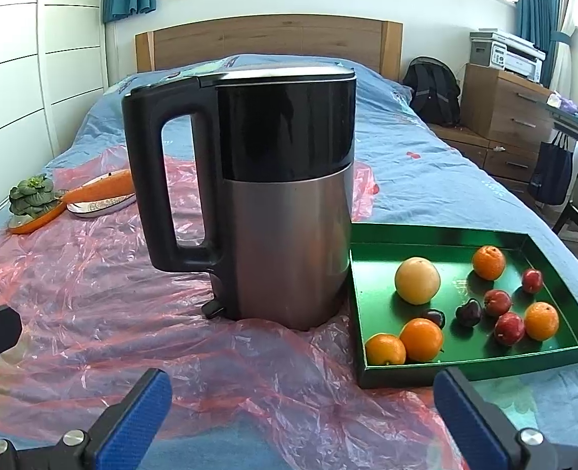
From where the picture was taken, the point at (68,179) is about 64.9 centimetres away.
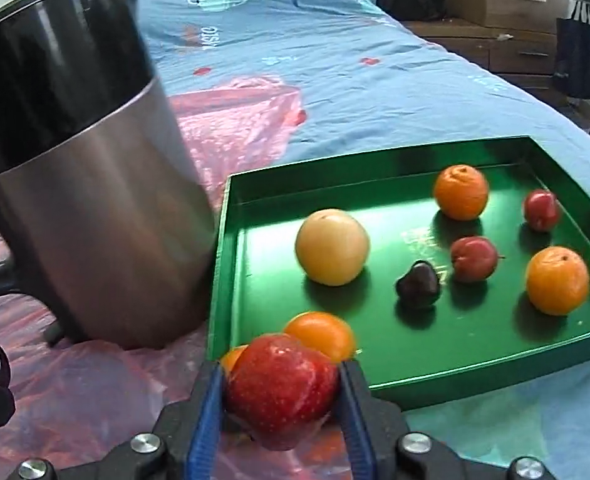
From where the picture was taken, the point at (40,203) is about 17.2 centimetres away.
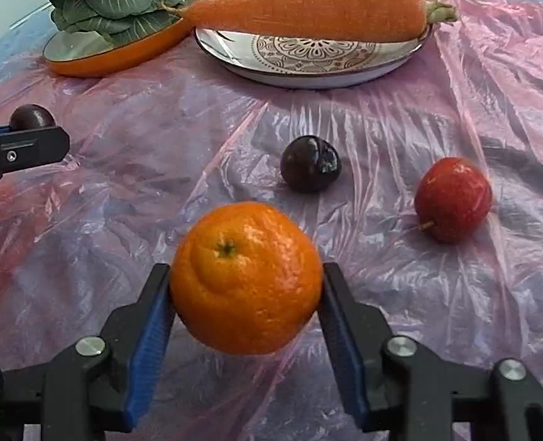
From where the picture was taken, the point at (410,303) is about 14.1 centimetres away.
